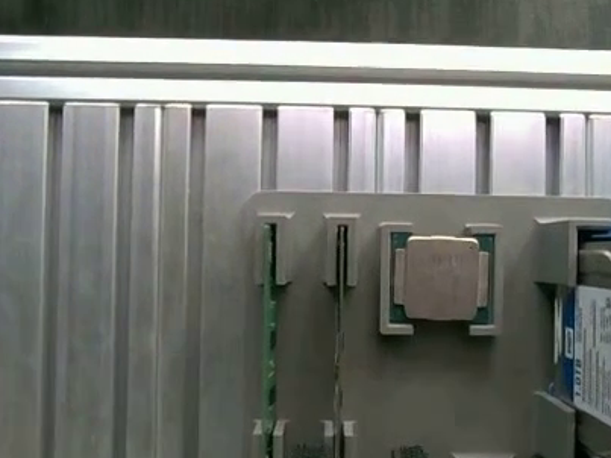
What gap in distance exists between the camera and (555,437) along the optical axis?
11.63 inches

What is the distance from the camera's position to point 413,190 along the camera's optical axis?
0.334 m

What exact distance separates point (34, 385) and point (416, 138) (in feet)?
0.828

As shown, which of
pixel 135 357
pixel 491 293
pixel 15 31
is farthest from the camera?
pixel 15 31

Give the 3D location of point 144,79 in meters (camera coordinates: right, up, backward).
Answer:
(-0.090, 0.084, -0.341)

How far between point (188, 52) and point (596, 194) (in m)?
0.243

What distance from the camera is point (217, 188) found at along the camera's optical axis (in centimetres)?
33.3

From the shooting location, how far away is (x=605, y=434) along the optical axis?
10.04 inches

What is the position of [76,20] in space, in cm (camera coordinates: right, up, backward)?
(-44.7, 40.8, -118.8)

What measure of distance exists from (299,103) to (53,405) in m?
0.216

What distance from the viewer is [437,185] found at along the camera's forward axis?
1.085ft

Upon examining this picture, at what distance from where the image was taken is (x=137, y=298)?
0.333m

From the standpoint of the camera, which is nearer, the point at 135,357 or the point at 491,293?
the point at 491,293

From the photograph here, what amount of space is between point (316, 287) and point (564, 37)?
1.094 meters

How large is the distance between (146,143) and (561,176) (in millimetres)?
233

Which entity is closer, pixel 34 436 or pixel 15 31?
pixel 34 436

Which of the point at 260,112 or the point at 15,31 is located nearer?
the point at 260,112

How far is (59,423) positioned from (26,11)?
109.0 cm

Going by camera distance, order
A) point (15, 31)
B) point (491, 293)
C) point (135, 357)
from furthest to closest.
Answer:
point (15, 31), point (135, 357), point (491, 293)

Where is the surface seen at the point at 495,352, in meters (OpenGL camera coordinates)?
(0.104, -0.068, -0.320)

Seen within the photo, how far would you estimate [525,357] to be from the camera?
32.0 centimetres

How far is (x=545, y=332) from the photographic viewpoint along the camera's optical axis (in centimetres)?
32.1

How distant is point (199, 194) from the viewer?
336 mm
